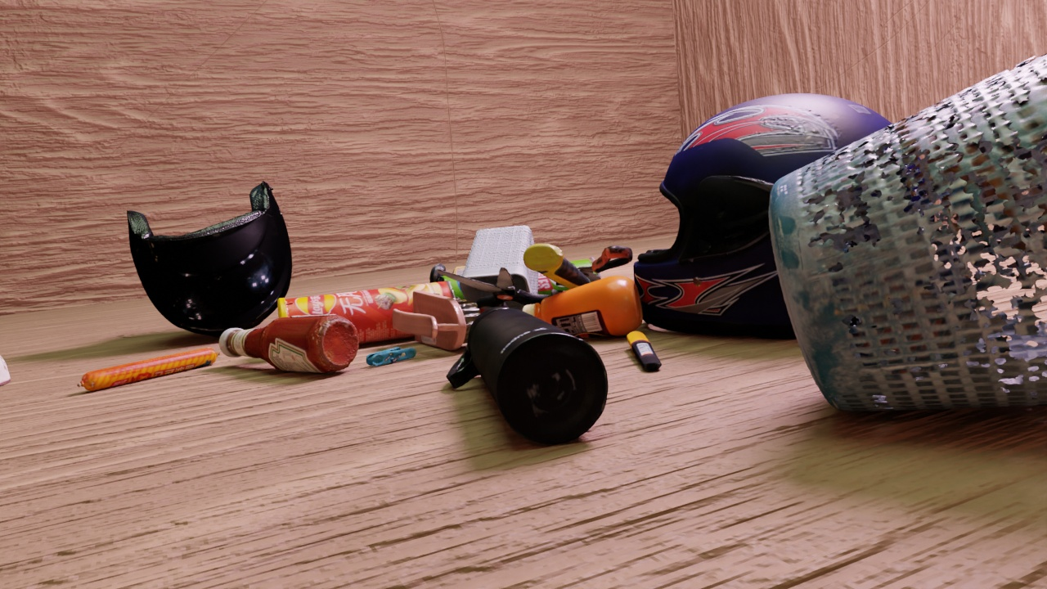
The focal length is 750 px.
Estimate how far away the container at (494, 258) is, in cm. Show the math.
Edges: (461, 274), (539, 274)
True size parallel to the image plane ≈ 10.6 cm
Size in the image = 539 - 461 = 78 px
Depth = focal length * true size / size in the image = 750 * 10.6 / 78 = 101.9 cm
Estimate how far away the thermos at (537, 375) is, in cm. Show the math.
Edges: (466, 341), (604, 409)
True size parallel to the image plane ≈ 11.5 cm
Size in the image = sqrt((604 - 466)^2 + (409 - 341)^2) = 154 px
Depth = focal length * true size / size in the image = 750 * 11.5 / 154 = 56.0 cm
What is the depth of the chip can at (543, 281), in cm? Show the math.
Edges: (437, 281), (591, 261)
True size parallel to the image plane ≈ 23.2 cm
Size in the image = sqrt((591 - 437)^2 + (281 - 261)^2) = 155 px
Depth = focal length * true size / size in the image = 750 * 23.2 / 155 = 112.3 cm
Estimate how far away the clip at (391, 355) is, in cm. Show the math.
Edges: (366, 362), (415, 349)
True size parallel to the image plane ≈ 5.5 cm
Size in the image = sqrt((415 - 366)^2 + (362 - 349)^2) = 51 px
Depth = focal length * true size / size in the image = 750 * 5.5 / 51 = 80.9 cm
